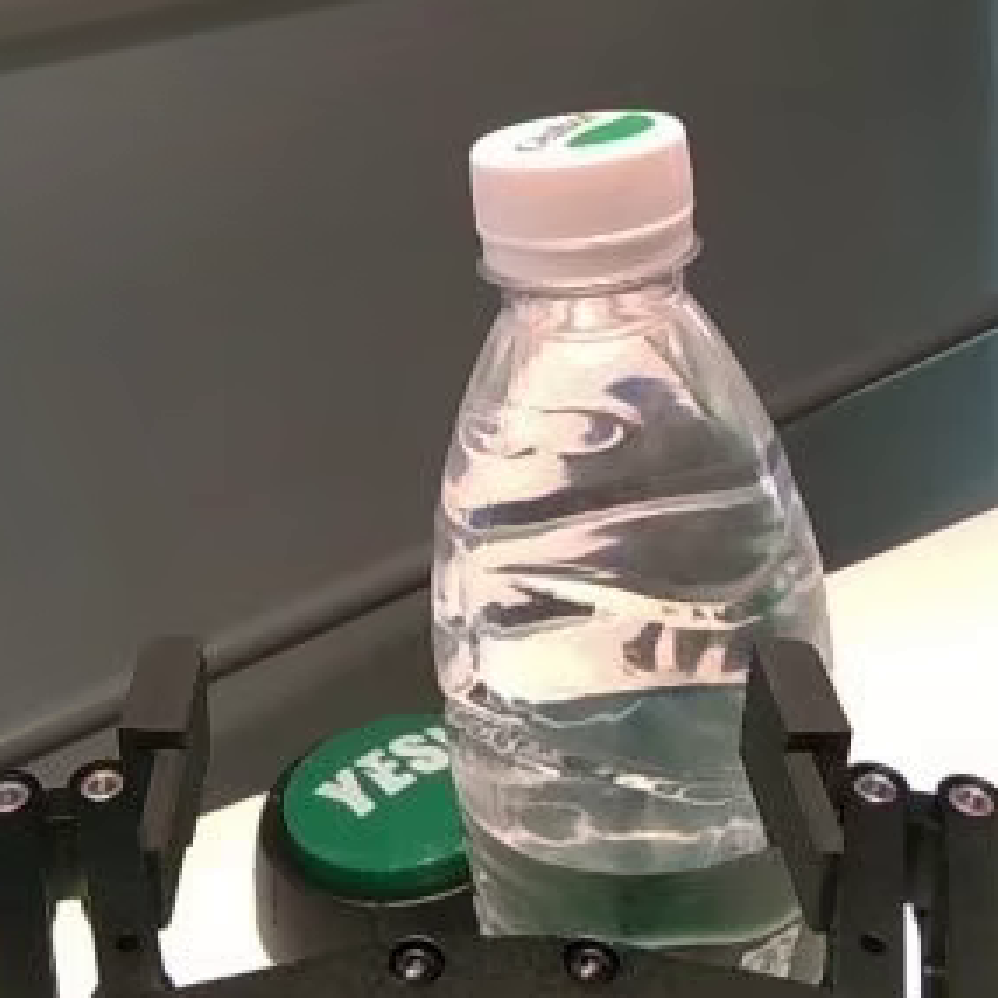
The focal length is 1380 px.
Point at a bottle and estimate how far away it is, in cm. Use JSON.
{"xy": [618, 551], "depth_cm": 18.5}
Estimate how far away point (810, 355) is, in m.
1.198
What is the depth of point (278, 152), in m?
0.899
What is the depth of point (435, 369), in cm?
99.7
